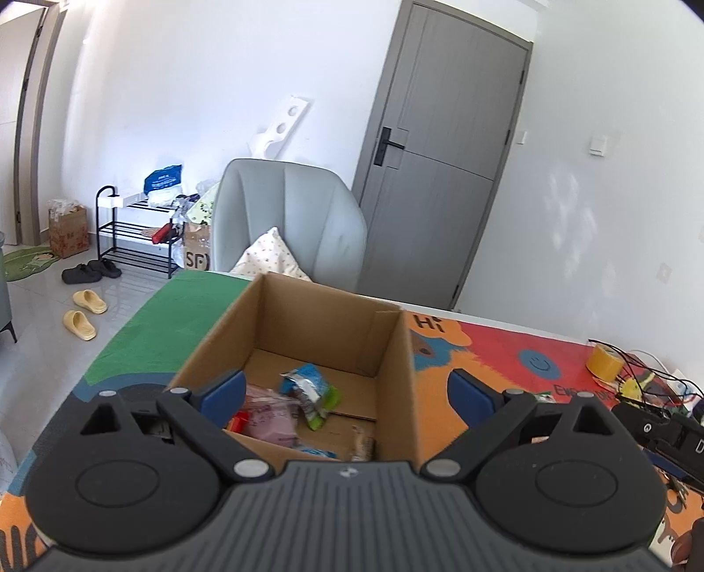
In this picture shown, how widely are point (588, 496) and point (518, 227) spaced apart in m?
1.745

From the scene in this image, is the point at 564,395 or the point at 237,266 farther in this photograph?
the point at 237,266

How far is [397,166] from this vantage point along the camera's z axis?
5.740ft

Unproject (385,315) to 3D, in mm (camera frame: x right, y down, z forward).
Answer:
(38, 21, 328)

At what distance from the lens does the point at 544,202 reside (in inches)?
51.60

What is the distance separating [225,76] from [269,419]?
193.9 cm

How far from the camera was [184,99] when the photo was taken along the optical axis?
1.517 m

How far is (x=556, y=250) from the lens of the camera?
1188 mm

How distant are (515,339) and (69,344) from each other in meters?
1.681

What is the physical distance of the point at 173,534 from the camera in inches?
1.47

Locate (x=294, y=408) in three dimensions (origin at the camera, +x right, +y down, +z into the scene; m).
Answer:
(-0.045, 0.097, 0.266)

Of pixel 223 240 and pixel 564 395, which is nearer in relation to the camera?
pixel 564 395

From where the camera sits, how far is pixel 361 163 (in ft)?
5.698

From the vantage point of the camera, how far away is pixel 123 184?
5.624ft

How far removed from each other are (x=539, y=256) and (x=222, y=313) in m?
1.391

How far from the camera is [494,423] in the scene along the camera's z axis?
7.6 cm

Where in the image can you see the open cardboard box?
[398, 352]

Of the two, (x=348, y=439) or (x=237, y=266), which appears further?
(x=237, y=266)
